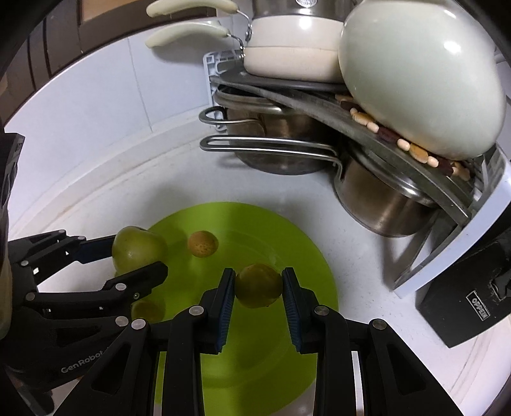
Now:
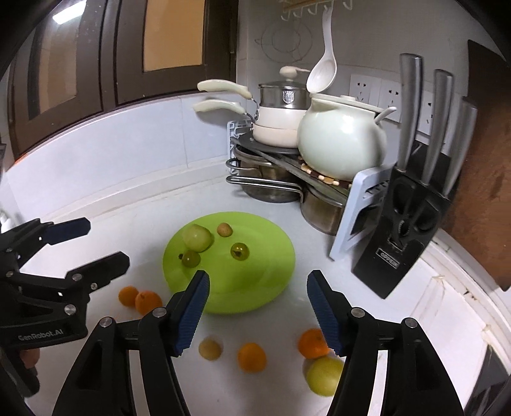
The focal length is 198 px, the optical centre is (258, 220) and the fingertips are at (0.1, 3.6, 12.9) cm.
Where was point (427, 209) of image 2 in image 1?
out of view
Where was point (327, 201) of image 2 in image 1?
[388, 182]
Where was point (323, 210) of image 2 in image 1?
[373, 193]
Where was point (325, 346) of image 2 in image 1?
out of view
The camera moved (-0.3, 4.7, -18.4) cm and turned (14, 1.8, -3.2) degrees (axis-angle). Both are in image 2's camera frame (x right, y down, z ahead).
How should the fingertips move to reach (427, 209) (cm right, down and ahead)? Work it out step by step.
Same point in image 1: out of view, so can't triangulate
Depth ≈ 15.3 cm
Right of the camera ≈ 18.0 cm
Down from the camera ≈ -1.1 cm
From the fingertips = (right, down, depth) − fingertips = (18.0, -1.1, 15.3) − (0.1, 3.6, 12.9) = (17.9, -4.7, 2.4) cm
Between the fingers? no
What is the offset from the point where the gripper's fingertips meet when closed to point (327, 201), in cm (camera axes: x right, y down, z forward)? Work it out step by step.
Same point in image 1: (388, 182)
Lens distortion: too large to triangulate
Depth ≈ 33.3 cm
Right of the camera ≈ 12.2 cm
Down from the camera ≈ -3.2 cm
From the fingertips = (right, down, depth) − fingertips = (12.2, -3.2, 33.3) − (0.1, 3.6, 12.9) = (12.1, -6.8, 20.4) cm
Between the fingers? no
